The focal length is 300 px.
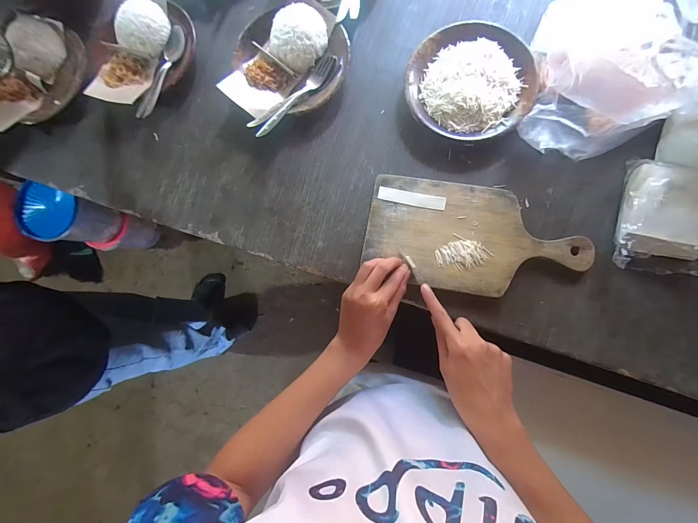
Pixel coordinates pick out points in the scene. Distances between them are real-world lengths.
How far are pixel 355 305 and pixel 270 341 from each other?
121.1cm

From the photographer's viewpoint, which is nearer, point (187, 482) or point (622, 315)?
point (187, 482)

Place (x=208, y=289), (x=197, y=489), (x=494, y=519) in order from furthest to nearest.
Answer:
1. (x=208, y=289)
2. (x=197, y=489)
3. (x=494, y=519)

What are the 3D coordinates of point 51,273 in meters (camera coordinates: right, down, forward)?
(-1.602, 0.067, 1.621)

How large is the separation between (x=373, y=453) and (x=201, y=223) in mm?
424

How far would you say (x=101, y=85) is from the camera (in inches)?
20.47

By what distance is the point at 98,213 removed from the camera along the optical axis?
49.01 inches

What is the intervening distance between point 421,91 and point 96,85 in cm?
55.1

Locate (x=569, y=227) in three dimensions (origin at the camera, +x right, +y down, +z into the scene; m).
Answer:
(0.324, -0.049, 0.442)

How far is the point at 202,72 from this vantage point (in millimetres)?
532

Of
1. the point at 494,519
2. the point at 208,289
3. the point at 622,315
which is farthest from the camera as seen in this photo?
the point at 208,289

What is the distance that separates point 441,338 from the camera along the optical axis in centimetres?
38.6

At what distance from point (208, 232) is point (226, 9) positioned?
409mm

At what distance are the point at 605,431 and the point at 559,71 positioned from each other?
66.4 centimetres

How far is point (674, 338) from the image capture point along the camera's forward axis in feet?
1.37

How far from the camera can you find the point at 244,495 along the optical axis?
36.6 cm

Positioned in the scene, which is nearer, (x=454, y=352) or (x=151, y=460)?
(x=454, y=352)

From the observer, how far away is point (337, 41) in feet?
1.61

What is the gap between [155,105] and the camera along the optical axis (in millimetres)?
517

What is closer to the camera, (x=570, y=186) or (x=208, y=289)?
(x=570, y=186)

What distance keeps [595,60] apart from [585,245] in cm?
22.8

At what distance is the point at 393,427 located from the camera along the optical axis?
33.8 centimetres

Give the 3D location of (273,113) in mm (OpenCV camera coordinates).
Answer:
(-121, -236, 480)
